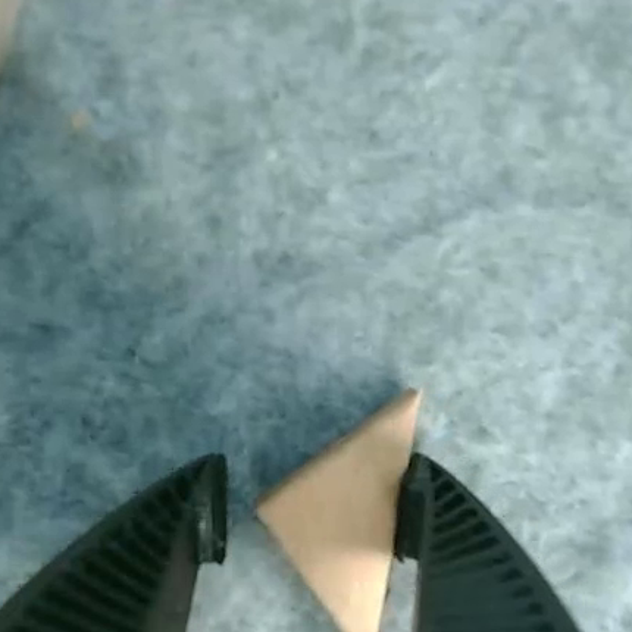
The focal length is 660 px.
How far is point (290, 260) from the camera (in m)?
0.115
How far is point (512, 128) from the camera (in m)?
0.117
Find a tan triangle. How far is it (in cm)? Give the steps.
Location: (329, 515)
Edges: (259, 504), (394, 528)
Span in the image = √((394 − 259)² + (528 − 504)²) = 137 px
Actual span ≈ 2.3 cm
Depth = focal length × actual span / span in the image = 660 × 2.3 / 137 = 11.1 cm
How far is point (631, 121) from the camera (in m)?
0.118
